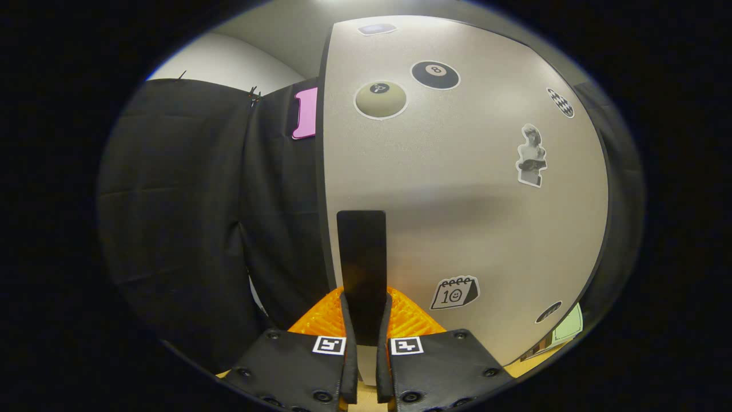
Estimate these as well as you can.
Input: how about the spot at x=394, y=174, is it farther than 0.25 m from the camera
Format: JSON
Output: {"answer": false}
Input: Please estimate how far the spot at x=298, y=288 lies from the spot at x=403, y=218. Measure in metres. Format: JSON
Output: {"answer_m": 0.875}
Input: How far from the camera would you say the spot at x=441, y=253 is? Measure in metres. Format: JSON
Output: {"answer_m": 0.140}
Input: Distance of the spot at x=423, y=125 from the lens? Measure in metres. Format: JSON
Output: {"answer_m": 0.129}
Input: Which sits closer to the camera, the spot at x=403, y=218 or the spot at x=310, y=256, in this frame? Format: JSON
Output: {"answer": "spot at x=403, y=218"}
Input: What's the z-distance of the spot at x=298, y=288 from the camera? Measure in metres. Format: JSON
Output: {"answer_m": 0.800}
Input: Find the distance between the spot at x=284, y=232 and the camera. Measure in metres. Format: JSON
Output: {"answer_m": 0.753}
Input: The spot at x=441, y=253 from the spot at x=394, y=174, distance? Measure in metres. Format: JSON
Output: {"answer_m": 0.083}
